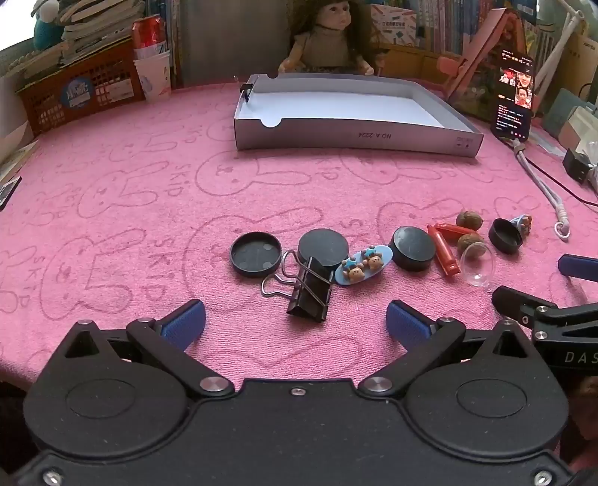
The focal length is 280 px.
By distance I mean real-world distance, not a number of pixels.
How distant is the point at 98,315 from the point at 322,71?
20.99 inches

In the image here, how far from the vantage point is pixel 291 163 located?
0.267 meters

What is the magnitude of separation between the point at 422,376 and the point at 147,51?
0.584 meters

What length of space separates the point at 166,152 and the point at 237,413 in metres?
0.310

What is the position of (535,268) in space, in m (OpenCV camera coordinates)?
(0.206, 0.029, 0.176)

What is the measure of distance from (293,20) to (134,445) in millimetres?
588

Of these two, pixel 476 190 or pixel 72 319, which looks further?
pixel 476 190

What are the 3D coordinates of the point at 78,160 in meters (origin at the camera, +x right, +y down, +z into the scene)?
(-0.320, -0.110, 0.302)

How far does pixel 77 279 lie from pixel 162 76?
17.63 inches

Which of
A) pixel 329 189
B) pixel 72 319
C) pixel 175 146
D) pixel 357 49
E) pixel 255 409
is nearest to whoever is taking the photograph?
pixel 255 409

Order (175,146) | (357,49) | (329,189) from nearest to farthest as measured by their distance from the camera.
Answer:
(329,189) < (175,146) < (357,49)

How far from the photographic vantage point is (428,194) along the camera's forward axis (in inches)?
9.46

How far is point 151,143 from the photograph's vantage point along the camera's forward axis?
1.023ft

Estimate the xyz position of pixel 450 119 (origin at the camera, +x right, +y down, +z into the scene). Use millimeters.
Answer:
(228, -173, 345)

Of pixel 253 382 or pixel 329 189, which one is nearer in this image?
pixel 253 382

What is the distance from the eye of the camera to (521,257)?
185mm

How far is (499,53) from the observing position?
31.0 centimetres

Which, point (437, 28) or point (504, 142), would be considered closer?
point (504, 142)

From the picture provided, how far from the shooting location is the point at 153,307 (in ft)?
0.506

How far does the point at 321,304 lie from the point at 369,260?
4.1 cm

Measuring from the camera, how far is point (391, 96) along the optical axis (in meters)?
0.448

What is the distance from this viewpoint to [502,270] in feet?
0.579

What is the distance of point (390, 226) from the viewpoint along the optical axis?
20.9cm
